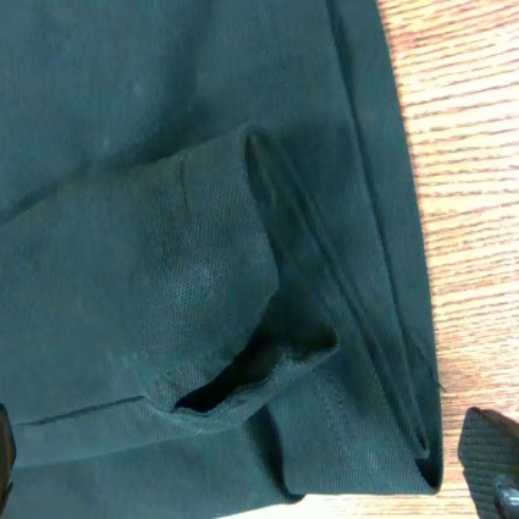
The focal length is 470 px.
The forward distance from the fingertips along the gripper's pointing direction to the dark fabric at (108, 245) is 7.9cm.
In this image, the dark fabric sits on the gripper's left.
